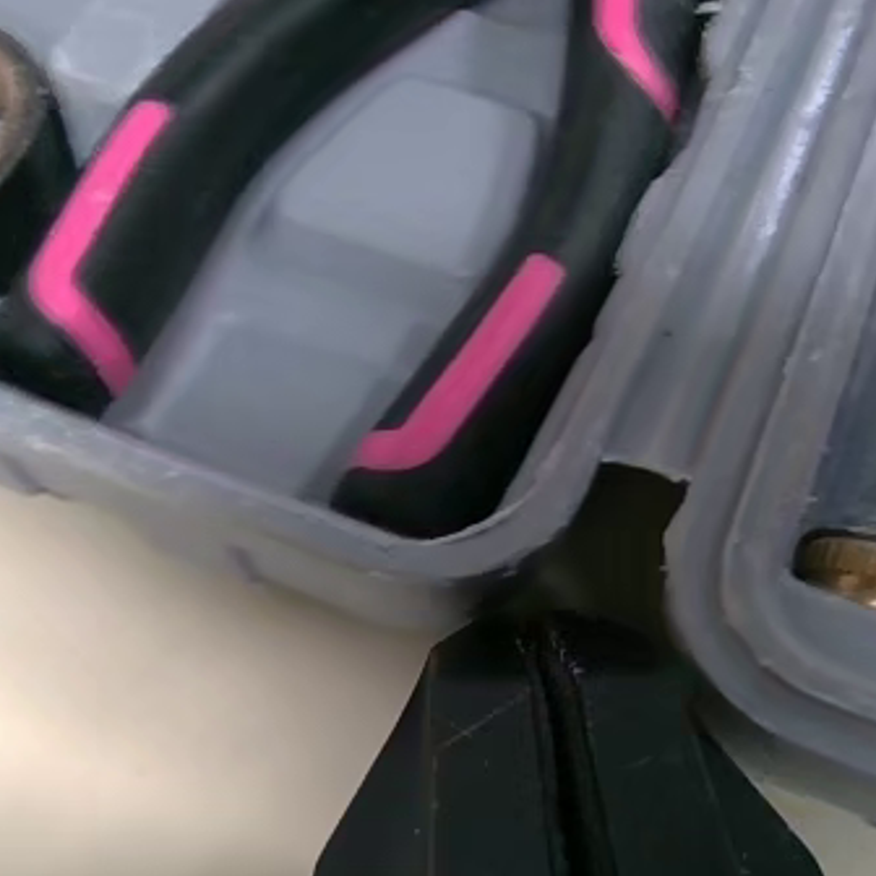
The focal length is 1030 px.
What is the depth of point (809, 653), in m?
0.075
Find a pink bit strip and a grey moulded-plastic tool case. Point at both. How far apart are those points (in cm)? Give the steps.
Pink bit strip: at (397, 449), depth ≈ 9.1 cm
Grey moulded-plastic tool case: at (705, 387), depth ≈ 8.6 cm
Offset across the image ≈ 2.6 cm
Depth offset = 9.1 − 8.6 = 0.5 cm
Total distance = √(offset across the image² + depth offset²) = √(2.6² + 0.5²) = 2.6 cm
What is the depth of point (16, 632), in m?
0.101
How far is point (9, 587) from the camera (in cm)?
10.2
